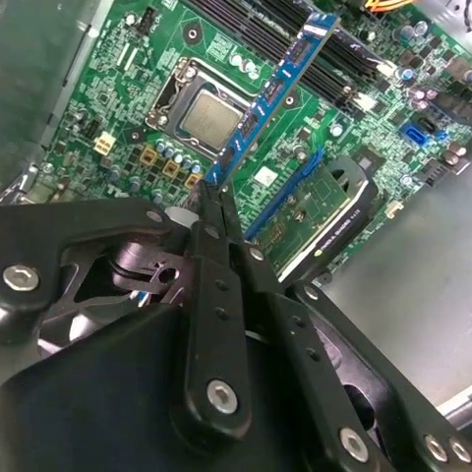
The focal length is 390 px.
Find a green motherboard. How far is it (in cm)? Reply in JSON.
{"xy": [115, 98], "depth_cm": 26.0}
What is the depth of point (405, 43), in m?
0.233
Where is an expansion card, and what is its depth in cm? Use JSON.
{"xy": [325, 210], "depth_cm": 22.3}
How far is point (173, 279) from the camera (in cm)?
12.0
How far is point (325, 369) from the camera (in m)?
0.084
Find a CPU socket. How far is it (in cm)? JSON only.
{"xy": [207, 112], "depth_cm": 25.6}
